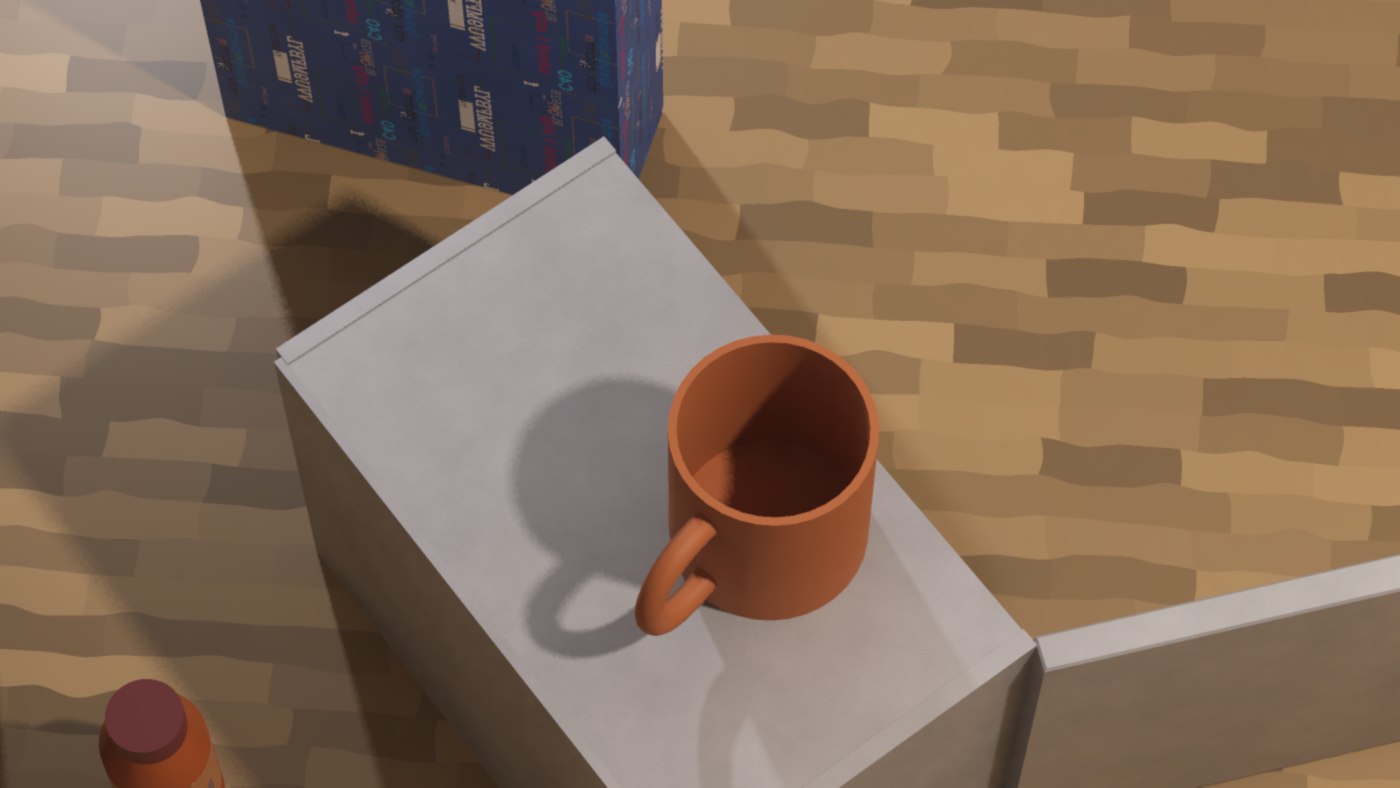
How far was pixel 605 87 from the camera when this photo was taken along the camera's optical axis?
1512 millimetres

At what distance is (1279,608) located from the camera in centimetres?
134.6

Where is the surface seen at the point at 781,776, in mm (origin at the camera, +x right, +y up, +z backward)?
(29, -135, -1317)

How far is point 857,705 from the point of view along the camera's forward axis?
4.361 ft

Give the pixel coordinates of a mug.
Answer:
(764, 461)

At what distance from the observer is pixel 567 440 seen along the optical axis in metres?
1.375

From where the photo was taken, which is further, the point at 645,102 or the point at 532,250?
the point at 645,102

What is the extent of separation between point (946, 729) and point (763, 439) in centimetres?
12.5

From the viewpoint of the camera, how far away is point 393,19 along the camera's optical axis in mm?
1514

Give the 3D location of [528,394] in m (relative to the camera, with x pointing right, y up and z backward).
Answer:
(-0.063, 0.000, -1.383)

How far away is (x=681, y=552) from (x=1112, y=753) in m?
0.245

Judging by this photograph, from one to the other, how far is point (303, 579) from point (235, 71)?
22.4 centimetres

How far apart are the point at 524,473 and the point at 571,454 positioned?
0.062ft

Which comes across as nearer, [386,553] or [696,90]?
[386,553]

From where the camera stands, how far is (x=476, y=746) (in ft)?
4.891

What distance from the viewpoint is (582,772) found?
4.391ft

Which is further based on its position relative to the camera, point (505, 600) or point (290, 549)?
point (290, 549)

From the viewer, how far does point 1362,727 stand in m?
1.481
